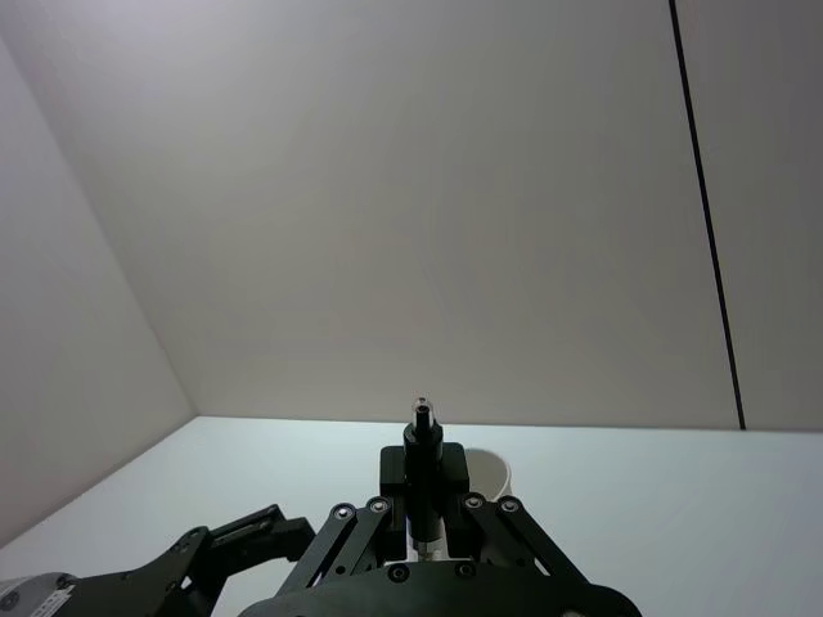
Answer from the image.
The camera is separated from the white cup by 16in.
